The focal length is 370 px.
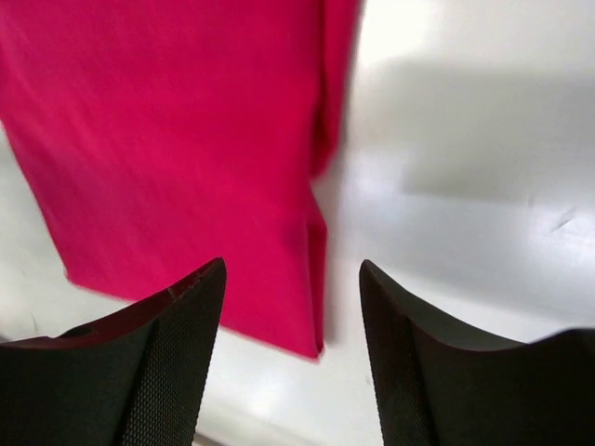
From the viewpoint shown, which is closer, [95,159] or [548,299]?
[548,299]

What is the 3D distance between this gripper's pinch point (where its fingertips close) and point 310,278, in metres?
0.064

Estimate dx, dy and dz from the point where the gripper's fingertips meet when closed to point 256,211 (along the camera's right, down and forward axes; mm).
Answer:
(-20, -24, 38)

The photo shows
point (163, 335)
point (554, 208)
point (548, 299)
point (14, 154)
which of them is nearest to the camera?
point (163, 335)

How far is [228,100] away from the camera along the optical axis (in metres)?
0.168

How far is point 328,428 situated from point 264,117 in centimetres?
25.7

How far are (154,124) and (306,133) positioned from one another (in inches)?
3.38

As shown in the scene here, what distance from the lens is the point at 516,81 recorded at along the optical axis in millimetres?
131

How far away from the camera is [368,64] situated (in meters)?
0.148

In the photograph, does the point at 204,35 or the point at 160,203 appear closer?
the point at 204,35

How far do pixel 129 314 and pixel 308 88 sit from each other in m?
0.110

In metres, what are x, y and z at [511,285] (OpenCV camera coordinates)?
(0.097, 0.031, 0.171)

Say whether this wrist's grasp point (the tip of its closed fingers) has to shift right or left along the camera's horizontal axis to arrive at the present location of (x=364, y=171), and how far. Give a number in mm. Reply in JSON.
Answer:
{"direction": "right", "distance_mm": 34}

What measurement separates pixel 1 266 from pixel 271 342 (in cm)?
34.8

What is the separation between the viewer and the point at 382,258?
0.193 metres

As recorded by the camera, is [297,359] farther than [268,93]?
Yes

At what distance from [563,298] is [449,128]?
0.095 metres

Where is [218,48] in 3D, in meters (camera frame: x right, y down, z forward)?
(-0.038, -0.075, 0.158)

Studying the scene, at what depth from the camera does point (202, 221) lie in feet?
0.685

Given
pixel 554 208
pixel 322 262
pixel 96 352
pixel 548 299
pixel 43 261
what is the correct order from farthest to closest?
pixel 43 261 > pixel 322 262 > pixel 548 299 > pixel 554 208 > pixel 96 352

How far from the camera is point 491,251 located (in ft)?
0.548

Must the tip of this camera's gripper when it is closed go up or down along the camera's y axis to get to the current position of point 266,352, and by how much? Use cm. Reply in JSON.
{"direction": "down", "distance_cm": 8.2}

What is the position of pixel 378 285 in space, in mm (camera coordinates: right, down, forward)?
(22, 20, 111)

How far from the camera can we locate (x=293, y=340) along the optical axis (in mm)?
229

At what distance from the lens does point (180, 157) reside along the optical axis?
19.0 cm

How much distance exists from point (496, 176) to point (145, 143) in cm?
17.3

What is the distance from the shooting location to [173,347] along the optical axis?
0.301 feet
